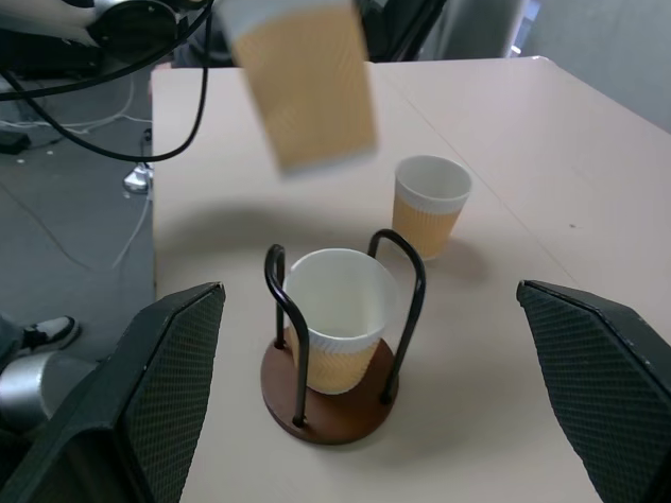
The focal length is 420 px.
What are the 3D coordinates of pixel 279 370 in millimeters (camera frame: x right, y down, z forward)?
(-41, 89, 312)

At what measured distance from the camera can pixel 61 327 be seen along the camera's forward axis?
1.181m

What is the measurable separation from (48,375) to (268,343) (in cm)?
24.0

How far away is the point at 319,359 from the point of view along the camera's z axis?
0.252m

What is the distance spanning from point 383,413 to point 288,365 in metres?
0.077

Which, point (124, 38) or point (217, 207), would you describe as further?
point (217, 207)

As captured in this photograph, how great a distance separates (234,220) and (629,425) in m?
0.409

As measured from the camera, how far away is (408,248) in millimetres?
254

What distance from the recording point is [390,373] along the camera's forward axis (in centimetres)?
27.8

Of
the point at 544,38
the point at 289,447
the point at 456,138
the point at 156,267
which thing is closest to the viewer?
the point at 289,447

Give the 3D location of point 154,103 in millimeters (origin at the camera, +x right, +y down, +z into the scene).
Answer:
(-265, -217, 610)

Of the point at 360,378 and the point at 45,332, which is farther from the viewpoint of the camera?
the point at 45,332

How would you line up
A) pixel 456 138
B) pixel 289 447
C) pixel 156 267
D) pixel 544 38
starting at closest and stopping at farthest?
pixel 289 447 → pixel 156 267 → pixel 456 138 → pixel 544 38

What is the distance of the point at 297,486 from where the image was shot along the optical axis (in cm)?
26.4

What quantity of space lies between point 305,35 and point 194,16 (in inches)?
7.40

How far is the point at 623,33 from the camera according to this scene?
2.781 ft

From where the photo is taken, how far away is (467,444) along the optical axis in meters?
0.292

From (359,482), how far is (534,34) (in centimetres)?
113.3

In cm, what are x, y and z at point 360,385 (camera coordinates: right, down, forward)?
(1.8, 9.8, 30.7)

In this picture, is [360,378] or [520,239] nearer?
[360,378]

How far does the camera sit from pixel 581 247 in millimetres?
459

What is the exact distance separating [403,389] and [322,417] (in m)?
0.067

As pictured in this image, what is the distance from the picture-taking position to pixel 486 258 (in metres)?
0.433
